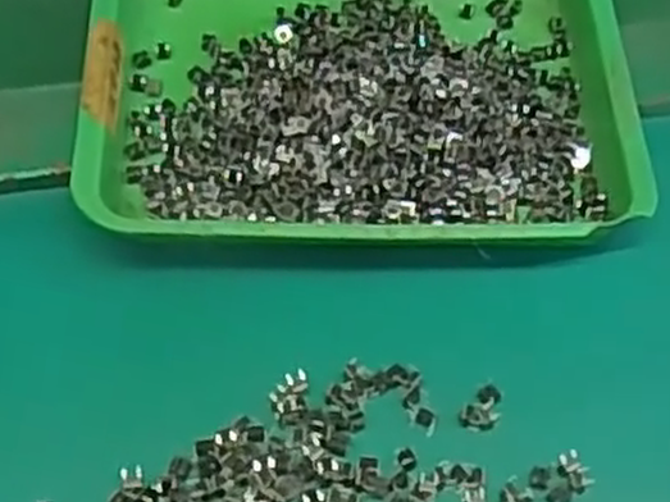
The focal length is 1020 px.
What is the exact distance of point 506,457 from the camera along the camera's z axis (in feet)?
1.077

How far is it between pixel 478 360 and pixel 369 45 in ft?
0.495

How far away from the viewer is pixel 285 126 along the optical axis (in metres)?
0.398

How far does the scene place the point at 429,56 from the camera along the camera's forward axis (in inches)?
16.90

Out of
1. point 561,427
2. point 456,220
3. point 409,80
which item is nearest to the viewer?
point 561,427

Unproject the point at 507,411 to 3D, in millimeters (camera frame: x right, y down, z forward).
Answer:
(59, 54, 340)

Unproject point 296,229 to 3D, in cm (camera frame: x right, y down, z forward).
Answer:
(-1.4, -0.7, 36.9)

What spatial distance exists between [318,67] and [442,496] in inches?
7.36

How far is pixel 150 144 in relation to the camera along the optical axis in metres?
0.403

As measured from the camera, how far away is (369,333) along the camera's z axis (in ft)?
1.181

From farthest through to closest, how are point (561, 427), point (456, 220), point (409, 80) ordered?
point (409, 80) → point (456, 220) → point (561, 427)

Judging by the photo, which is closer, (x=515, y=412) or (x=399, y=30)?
(x=515, y=412)

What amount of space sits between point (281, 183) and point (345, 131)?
0.111 feet

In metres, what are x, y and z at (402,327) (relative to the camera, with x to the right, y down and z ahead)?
(0.024, 0.027, 0.360)

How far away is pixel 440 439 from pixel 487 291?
6.1 centimetres

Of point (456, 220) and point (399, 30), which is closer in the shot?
point (456, 220)

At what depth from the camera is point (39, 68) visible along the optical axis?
499 millimetres

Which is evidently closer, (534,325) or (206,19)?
(534,325)

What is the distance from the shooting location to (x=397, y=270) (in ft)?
1.208

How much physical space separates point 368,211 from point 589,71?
0.409ft

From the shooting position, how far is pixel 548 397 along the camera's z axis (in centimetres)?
34.3

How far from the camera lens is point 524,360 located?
35.3cm

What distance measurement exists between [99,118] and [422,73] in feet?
0.428
